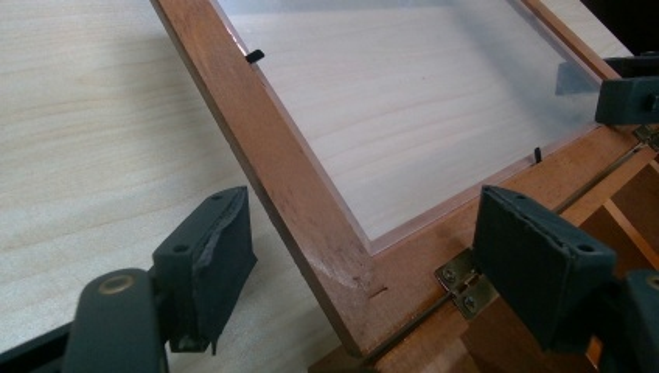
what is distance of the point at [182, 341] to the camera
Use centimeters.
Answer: About 6.7 centimetres
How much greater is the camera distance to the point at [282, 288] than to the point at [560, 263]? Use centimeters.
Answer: About 6.5 centimetres
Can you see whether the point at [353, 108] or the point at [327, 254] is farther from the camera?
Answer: The point at [353, 108]
